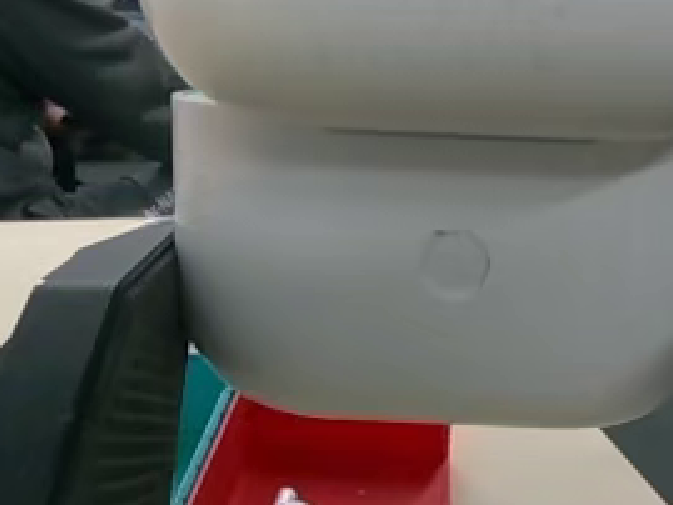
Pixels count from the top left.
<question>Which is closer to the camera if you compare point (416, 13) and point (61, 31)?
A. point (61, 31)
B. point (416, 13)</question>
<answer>B. point (416, 13)</answer>
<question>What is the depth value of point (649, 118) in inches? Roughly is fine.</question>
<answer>3 inches.</answer>
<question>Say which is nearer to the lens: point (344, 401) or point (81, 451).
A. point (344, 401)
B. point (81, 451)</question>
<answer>B. point (81, 451)</answer>
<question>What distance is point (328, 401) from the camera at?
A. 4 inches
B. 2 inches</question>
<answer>A. 4 inches</answer>
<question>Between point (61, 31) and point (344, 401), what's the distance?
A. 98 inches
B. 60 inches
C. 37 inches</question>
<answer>C. 37 inches</answer>
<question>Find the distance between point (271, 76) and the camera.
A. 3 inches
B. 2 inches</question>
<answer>A. 3 inches</answer>
